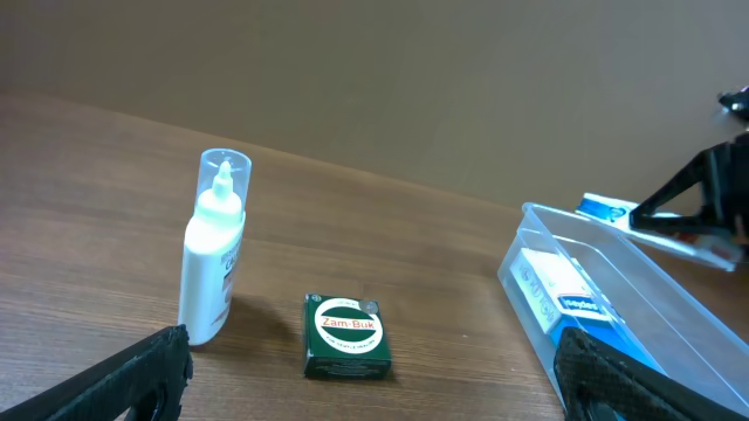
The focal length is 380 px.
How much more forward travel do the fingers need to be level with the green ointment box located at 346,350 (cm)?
The forward distance from the fingertips along the tool axis to the green ointment box located at 346,350 is 13.6 centimetres.

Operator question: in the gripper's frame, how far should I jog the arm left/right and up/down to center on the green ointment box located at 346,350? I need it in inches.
The in-plane displacement from the gripper axis to the green ointment box located at 346,350 amounts to 0.8 inches to the left and 5.6 inches down.

